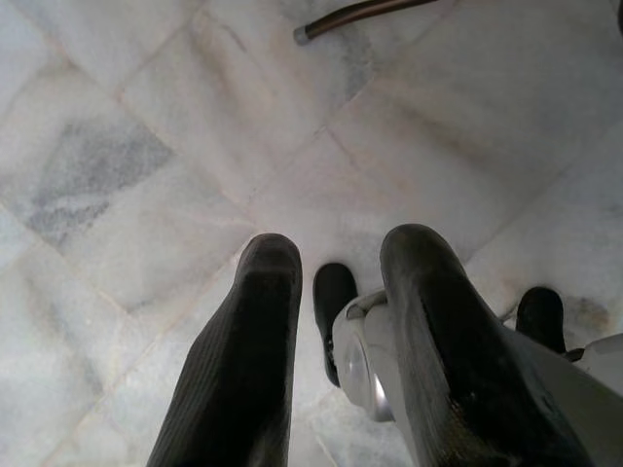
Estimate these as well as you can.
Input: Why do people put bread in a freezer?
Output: To keep it fresh longer
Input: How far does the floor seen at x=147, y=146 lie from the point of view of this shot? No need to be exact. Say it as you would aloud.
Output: Six hundred forty-six millimetres.
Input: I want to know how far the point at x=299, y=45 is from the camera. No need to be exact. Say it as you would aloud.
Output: Six hundred fifty-one millimetres.
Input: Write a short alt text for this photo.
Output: Two dark gripper fingers point out over a pale tiled floor, with a thin rod near the top edge.
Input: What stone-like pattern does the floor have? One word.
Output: Marbled
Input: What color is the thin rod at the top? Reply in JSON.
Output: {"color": "brown"}
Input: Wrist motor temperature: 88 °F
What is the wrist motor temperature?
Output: 88 °F
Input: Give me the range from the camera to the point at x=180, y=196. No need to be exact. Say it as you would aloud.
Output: Six hundred forty-six millimetres.
